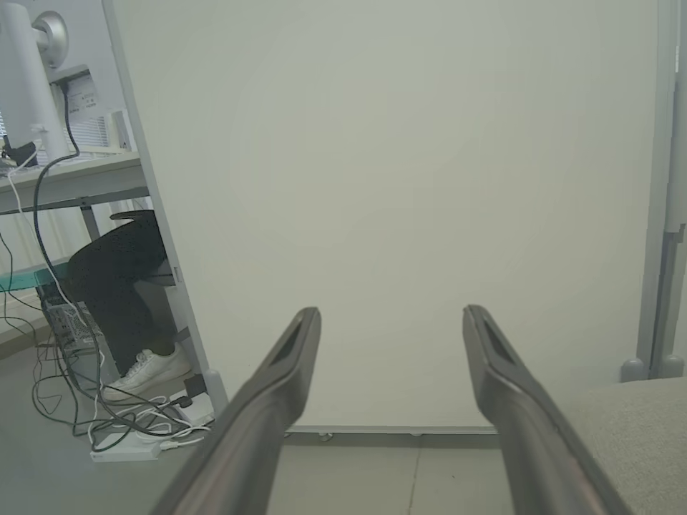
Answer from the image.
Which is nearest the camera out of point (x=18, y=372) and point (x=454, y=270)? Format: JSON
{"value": "point (x=454, y=270)"}
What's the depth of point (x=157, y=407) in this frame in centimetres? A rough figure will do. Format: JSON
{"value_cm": 112}
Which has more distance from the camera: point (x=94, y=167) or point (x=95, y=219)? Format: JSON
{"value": "point (x=95, y=219)"}
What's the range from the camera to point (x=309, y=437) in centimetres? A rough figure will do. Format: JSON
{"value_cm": 90}
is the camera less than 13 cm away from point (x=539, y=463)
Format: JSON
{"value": true}
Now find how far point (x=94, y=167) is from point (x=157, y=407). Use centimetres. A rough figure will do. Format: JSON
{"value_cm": 71}
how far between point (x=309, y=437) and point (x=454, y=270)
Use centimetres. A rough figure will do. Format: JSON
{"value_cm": 58}
